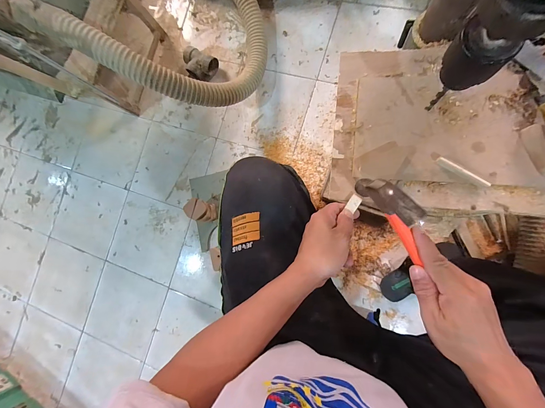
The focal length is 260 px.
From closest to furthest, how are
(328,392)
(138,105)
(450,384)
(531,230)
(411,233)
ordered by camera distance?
(328,392) < (411,233) < (450,384) < (531,230) < (138,105)

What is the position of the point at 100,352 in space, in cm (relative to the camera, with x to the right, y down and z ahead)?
(-69.3, 59.7, 104.2)

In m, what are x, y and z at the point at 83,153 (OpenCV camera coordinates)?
(-0.785, -0.209, 1.077)

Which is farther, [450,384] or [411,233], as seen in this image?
[450,384]

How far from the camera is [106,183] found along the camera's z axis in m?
1.049

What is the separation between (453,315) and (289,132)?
2.538 feet

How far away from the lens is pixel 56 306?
41.92 inches

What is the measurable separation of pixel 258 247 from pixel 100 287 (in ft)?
3.198

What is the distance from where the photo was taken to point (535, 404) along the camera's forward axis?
25.3 cm

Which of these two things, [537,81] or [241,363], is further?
[537,81]

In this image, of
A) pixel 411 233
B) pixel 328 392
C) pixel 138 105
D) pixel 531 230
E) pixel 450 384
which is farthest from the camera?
pixel 138 105

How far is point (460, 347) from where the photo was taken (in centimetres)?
27.3

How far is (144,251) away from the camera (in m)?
1.013

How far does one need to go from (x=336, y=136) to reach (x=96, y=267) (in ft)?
3.574

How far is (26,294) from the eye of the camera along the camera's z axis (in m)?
1.099

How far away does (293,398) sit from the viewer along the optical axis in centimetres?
23.1

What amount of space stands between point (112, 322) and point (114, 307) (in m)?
0.061

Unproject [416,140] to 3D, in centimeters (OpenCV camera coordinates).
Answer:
(21.9, -9.6, 39.2)

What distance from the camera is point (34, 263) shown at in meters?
1.095

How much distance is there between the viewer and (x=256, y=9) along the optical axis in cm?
91.3

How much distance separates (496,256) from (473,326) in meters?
0.679

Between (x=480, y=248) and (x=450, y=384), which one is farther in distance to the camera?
(x=480, y=248)

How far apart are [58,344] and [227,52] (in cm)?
137.0
